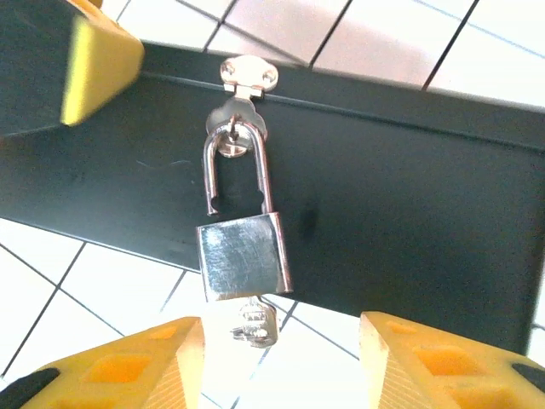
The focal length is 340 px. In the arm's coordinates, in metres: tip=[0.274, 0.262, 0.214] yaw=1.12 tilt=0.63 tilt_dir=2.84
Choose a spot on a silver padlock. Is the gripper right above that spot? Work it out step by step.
Silver padlock: at (243, 256)
Spot straight below the gripper: (284, 322)
Gap right in the picture ≈ -0.011 m
Gap up in the picture ≈ 0.021 m
Picture right, in the arm's axes = (cos(yaw), sin(yaw)) = (cos(1.12), sin(1.12)) = (0.436, 0.900)
Picture up, in the arm's axes = (-sin(yaw), cos(yaw)) = (-0.900, 0.436)
Move = gap right * picture right + gap up * picture up = -0.011 * (0.436, 0.900) + 0.021 * (-0.900, 0.436) = (-0.024, -0.001) m
Target = tip + move = (0.274, 0.262) + (-0.024, -0.001) = (0.250, 0.261) m
Distance to move = sqrt((-0.024)^2 + (-0.001)^2) = 0.024 m
Lined up (within 0.02 m)? 0.024 >= 0.02, so no
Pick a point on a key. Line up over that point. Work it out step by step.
Key: at (254, 324)
Spot straight below the gripper: (284, 322)
Gap right in the picture ≈ -0.010 m
Gap up in the picture ≈ 0.000 m
Picture right, in the arm's axes = (cos(yaw), sin(yaw)) = (cos(1.12), sin(1.12)) = (0.436, 0.900)
Picture up, in the arm's axes = (-sin(yaw), cos(yaw)) = (-0.900, 0.436)
Move = gap right * picture right + gap up * picture up = -0.010 * (0.436, 0.900) + 0.000 * (-0.900, 0.436) = (-0.004, -0.009) m
Target = tip + move = (0.274, 0.262) + (-0.004, -0.009) = (0.270, 0.253) m
Distance to move = sqrt((-0.004)^2 + (-0.009)^2) = 0.010 m
Lined up to begin with (within 0.02 m)? 0.010 < 0.02, so yes
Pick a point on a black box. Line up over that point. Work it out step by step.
Black box: at (383, 188)
Spot straight below the gripper: (284, 322)
Gap right in the picture ≈ 0.035 m
Gap up in the picture ≈ 0.044 m
Picture right, in the arm's axes = (cos(yaw), sin(yaw)) = (cos(1.12), sin(1.12)) = (0.436, 0.900)
Picture up, in the arm's axes = (-sin(yaw), cos(yaw)) = (-0.900, 0.436)
Move = gap right * picture right + gap up * picture up = 0.035 * (0.436, 0.900) + 0.044 * (-0.900, 0.436) = (-0.024, 0.051) m
Target = tip + move = (0.274, 0.262) + (-0.024, 0.051) = (0.250, 0.313) m
Distance to move = sqrt((-0.024)^2 + 0.051^2) = 0.056 m
Lined up to begin with (within 0.02 m)? 0.056 >= 0.02, so no
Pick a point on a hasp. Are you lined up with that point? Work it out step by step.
Hasp: at (249, 77)
Spot straight below the gripper: (284, 322)
Gap right in the picture ≈ -0.011 m
Gap up in the picture ≈ 0.088 m
Picture right, in the arm's axes = (cos(yaw), sin(yaw)) = (cos(1.12), sin(1.12)) = (0.436, 0.900)
Picture up, in the arm's axes = (-sin(yaw), cos(yaw)) = (-0.900, 0.436)
Move = gap right * picture right + gap up * picture up = -0.011 * (0.436, 0.900) + 0.088 * (-0.900, 0.436) = (-0.084, 0.028) m
Target = tip + move = (0.274, 0.262) + (-0.084, 0.028) = (0.190, 0.290) m
Distance to move = sqrt((-0.084)^2 + 0.028^2) = 0.089 m
Lined up (within 0.02 m)? 0.089 >= 0.02, so no
